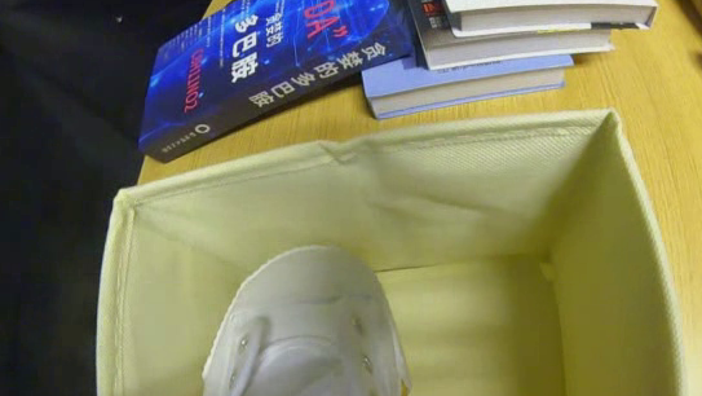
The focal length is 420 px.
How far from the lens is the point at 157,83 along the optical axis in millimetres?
393

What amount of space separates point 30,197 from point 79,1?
397 millimetres

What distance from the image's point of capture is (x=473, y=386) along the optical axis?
0.237 m

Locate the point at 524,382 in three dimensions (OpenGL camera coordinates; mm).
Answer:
(109, -131, -228)

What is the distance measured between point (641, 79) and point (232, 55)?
14.18 inches

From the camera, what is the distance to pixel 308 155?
0.481ft

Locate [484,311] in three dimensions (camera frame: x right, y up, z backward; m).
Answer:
(0.086, -0.083, -0.255)

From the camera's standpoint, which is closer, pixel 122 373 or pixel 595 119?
pixel 595 119

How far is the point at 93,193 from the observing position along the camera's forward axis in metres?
0.691

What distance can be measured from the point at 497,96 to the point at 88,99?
0.726m

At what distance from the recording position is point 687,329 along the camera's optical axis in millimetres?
214

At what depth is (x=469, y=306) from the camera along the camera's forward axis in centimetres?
25.9

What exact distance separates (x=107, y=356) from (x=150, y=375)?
0.024 metres

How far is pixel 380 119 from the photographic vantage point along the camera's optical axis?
344 mm

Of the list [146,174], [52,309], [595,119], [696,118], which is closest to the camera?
[595,119]

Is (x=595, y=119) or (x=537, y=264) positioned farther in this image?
(x=537, y=264)

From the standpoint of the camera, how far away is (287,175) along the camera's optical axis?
0.157 m

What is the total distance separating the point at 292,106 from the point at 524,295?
0.865 feet

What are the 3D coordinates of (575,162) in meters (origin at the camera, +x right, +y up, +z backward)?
(0.081, 0.017, -0.139)

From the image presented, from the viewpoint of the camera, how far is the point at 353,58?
308mm

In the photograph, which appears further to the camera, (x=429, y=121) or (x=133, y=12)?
(x=133, y=12)

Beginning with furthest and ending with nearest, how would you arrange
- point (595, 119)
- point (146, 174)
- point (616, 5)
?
point (146, 174) > point (616, 5) > point (595, 119)

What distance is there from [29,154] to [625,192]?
31.55 inches
